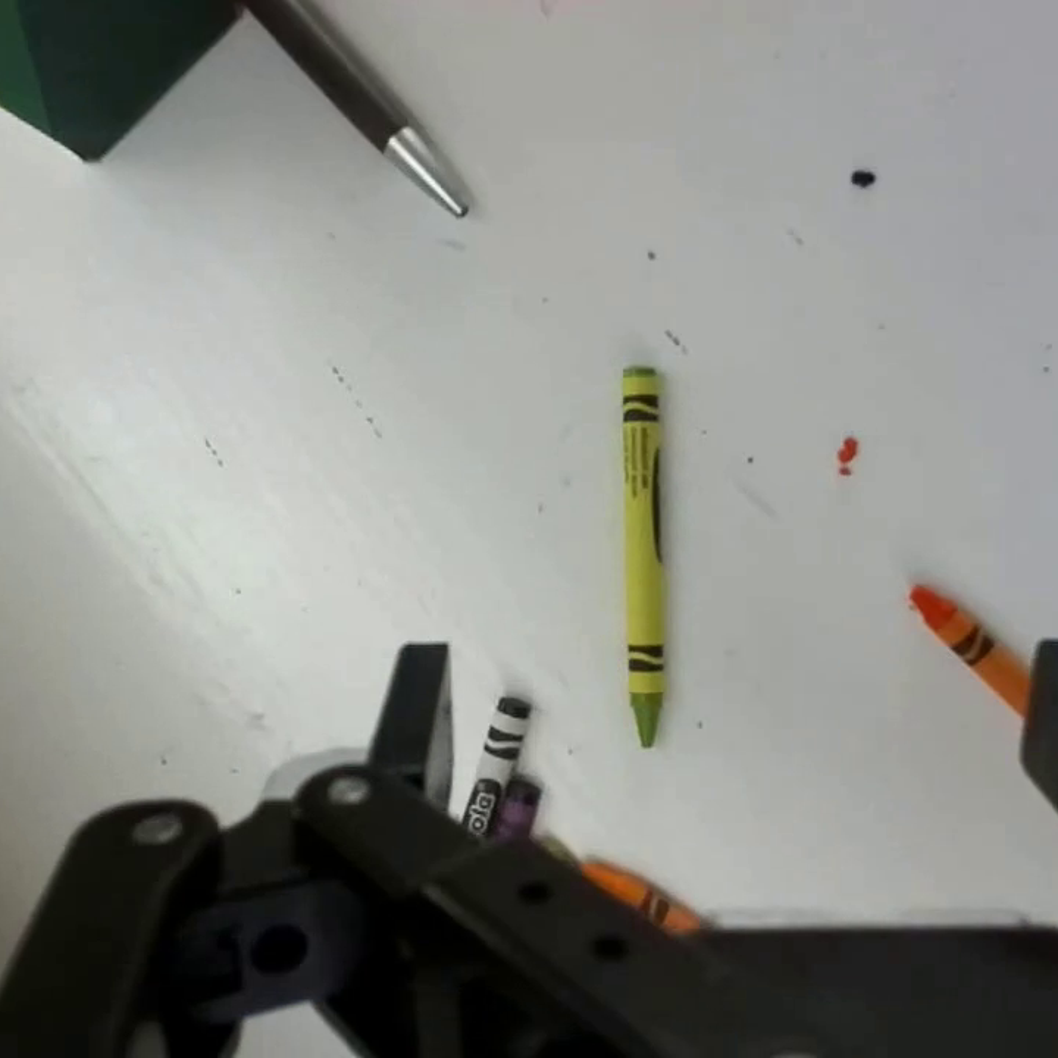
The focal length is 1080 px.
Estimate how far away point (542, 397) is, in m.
0.265
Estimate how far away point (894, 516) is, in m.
0.255
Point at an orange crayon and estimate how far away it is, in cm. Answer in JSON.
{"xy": [967, 647], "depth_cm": 24.9}
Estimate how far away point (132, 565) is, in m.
0.278
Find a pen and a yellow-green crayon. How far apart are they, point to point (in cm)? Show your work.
Pen: at (351, 94), depth ≈ 26.3 cm
Yellow-green crayon: at (644, 544), depth ≈ 25.6 cm
Difference in the image plane ≈ 13.0 cm
Depth difference = 26.3 − 25.6 = 0.7 cm
Distance = √(difference in the image plane² + depth difference²) = √(13.0² + 0.7²) = 13.0 cm
